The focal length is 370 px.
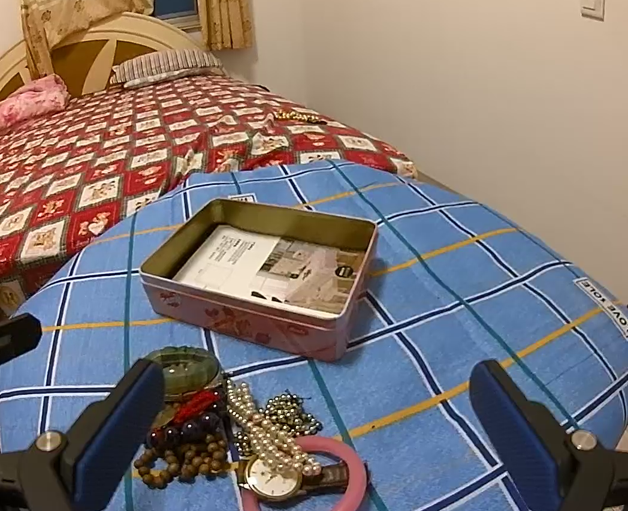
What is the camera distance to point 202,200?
0.482 metres

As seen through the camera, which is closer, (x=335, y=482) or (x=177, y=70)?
(x=335, y=482)

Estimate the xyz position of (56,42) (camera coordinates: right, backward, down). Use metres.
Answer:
(-1.507, -1.484, -1.255)

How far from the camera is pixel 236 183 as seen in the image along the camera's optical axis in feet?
1.708

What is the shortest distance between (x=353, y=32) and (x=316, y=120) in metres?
1.347

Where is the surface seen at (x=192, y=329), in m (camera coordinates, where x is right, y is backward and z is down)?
(-0.110, -0.317, 0.067)

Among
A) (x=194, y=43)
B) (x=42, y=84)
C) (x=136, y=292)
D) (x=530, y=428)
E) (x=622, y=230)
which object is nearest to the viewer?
(x=530, y=428)

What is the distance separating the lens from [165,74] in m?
1.700

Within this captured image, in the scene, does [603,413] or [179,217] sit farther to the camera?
[179,217]

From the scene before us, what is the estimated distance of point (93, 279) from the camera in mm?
359

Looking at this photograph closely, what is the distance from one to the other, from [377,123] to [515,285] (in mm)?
1768

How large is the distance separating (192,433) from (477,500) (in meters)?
0.186

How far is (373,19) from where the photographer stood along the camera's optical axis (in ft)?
5.344

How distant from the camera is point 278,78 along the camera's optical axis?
2.402 m

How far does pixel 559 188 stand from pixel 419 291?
109.6 cm

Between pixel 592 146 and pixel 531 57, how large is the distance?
1.248ft

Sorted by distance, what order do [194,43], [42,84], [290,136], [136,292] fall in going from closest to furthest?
1. [136,292]
2. [290,136]
3. [42,84]
4. [194,43]

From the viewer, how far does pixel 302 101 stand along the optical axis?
255.2 cm

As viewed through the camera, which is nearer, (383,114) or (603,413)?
(603,413)

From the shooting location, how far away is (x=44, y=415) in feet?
0.712

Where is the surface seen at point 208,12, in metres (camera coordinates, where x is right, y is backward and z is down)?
(-0.662, -1.875, -1.525)

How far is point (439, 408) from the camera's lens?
0.790 feet

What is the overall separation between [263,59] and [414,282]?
2.418 meters
